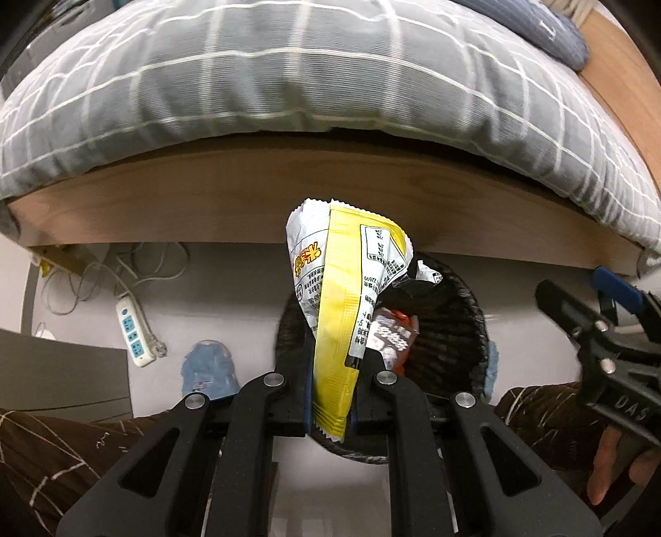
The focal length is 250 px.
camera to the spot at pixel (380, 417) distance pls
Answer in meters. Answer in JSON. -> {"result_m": 0.066}
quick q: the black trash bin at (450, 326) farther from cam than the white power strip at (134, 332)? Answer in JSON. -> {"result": false}
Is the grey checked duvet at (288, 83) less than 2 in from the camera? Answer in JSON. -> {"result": false}
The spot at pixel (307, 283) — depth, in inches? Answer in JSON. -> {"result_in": 4.0}
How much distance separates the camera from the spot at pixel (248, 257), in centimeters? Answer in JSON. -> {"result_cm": 57.0}
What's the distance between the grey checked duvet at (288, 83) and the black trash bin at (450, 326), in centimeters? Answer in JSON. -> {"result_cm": 37.8}
